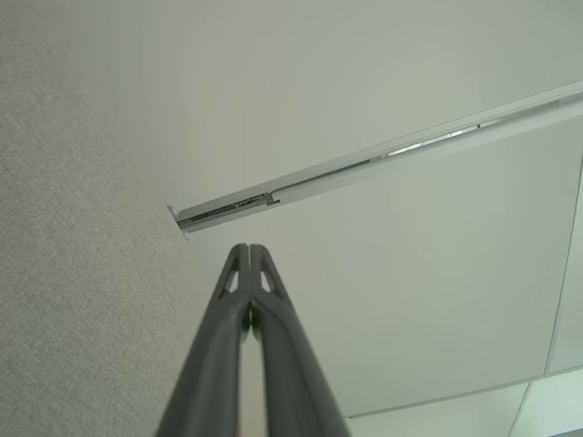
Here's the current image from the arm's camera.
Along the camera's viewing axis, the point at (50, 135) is 8.4 inches out.
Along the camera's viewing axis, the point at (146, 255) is 11.6 inches out.
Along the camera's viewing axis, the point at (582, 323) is 44.7 inches out.
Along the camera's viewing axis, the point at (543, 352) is 47.4 inches out.
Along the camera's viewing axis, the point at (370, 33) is 24.9 inches out.
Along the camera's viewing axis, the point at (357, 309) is 39.1 inches out.
